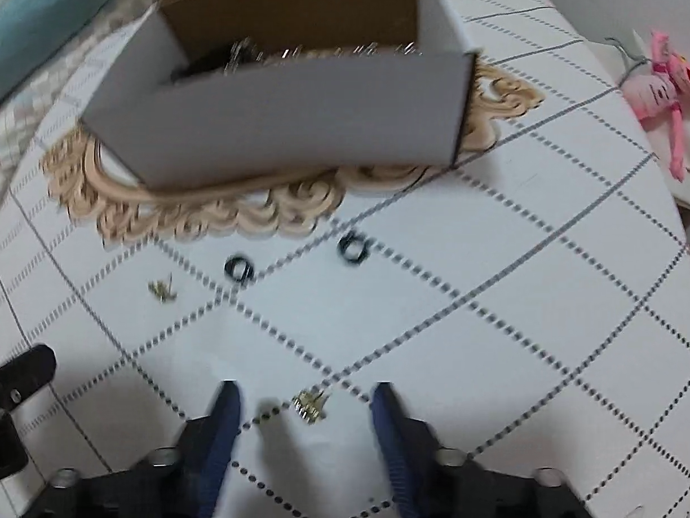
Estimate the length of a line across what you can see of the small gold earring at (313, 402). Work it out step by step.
Actual size ≈ 1.5 cm
Opposite edges: (298, 415), (325, 392)
Size in pixels = √((325 - 298)² + (415 - 392)²) = 35 px
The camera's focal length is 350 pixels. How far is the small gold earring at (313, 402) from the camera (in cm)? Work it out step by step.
Depth = focal length × actual size / size in pixels = 350 × 1.5 / 35 = 15.0 cm
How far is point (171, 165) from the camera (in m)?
0.17
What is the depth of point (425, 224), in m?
0.15
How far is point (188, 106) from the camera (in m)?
0.13
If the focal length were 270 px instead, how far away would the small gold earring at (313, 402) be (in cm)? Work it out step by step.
Depth = focal length × actual size / size in pixels = 270 × 1.5 / 35 = 11.6 cm
